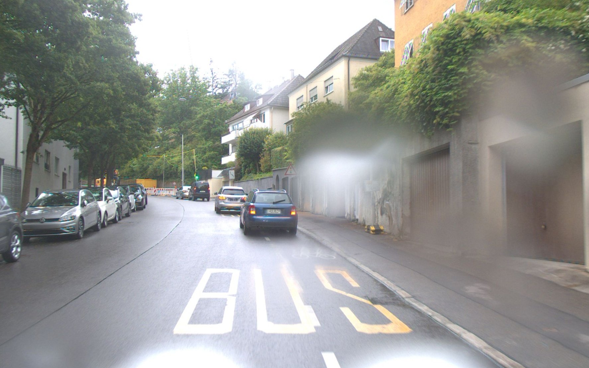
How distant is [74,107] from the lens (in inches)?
982

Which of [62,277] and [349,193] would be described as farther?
[349,193]

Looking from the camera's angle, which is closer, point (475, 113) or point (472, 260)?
point (472, 260)

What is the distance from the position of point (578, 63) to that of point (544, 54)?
2.71 feet

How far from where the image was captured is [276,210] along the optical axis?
54.4 feet

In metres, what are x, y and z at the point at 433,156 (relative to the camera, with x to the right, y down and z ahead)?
(3.65, -0.69, 14.08)

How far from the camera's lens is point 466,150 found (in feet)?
38.5

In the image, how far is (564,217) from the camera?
9399mm

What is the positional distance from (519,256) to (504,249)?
28.5 inches

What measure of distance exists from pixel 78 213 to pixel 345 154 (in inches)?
402

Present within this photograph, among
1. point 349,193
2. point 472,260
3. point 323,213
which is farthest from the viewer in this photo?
point 323,213

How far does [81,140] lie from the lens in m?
29.7

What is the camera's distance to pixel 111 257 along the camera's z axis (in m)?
11.4

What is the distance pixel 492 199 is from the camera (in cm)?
1139

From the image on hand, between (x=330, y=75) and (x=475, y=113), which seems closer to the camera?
(x=475, y=113)

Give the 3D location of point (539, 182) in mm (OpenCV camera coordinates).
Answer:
(4599, -21, 10097)

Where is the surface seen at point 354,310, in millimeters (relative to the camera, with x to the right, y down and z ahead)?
(753, 1523, 6746)

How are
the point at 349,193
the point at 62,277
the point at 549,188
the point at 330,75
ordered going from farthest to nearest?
the point at 330,75, the point at 349,193, the point at 549,188, the point at 62,277

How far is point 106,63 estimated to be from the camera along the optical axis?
65.3 feet

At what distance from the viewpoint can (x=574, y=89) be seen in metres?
8.69

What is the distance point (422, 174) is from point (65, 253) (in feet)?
31.0

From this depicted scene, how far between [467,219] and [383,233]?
554cm

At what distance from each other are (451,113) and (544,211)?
2989mm
